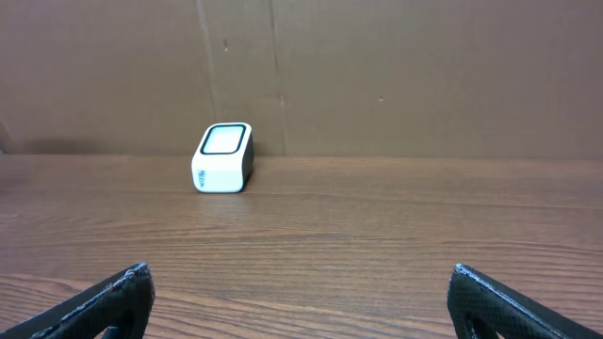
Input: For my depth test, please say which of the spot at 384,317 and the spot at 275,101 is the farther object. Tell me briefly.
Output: The spot at 275,101 is farther.
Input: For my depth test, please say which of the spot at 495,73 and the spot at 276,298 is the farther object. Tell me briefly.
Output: The spot at 495,73 is farther.
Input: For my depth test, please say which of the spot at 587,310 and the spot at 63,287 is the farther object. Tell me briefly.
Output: The spot at 63,287 is farther.
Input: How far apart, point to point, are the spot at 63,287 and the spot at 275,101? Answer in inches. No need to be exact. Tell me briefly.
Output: ~17 in
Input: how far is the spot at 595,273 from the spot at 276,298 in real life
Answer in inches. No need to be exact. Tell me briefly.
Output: The distance is about 13 in.
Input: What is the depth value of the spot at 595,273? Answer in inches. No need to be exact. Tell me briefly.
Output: Looks like 12 in.
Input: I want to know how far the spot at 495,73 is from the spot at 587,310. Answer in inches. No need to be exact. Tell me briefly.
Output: Around 15 in, point to point.
